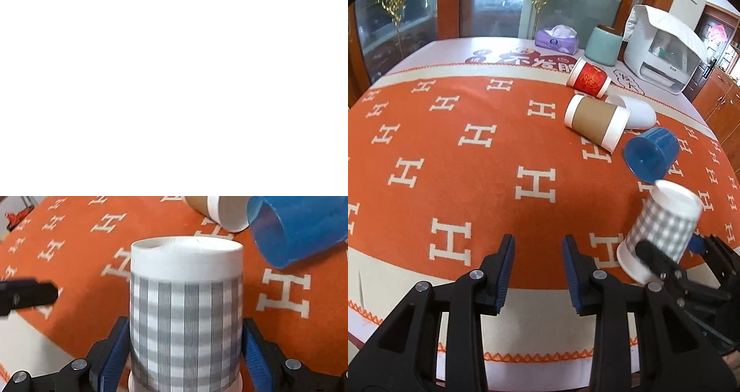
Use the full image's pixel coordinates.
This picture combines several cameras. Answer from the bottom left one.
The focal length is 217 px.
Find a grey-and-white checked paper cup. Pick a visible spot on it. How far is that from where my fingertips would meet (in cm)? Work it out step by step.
Where the fingertips would meet: pixel (186, 329), depth ≈ 12.9 cm
Grey-and-white checked paper cup: pixel (185, 330), depth ≈ 8.3 cm
Forward = object depth − fingertip depth = 8.3 − 12.9 = -4.6 cm
Right of the fingertips ≈ -0.1 cm
Down from the fingertips ≈ -1.3 cm
Straight-line distance = √(forward² + right² + down²) = √((-4.6)² + (-0.1)² + (-1.3)²) = 4.8 cm
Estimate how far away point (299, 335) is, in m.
0.144
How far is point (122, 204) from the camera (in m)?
0.349
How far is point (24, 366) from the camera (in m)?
0.173
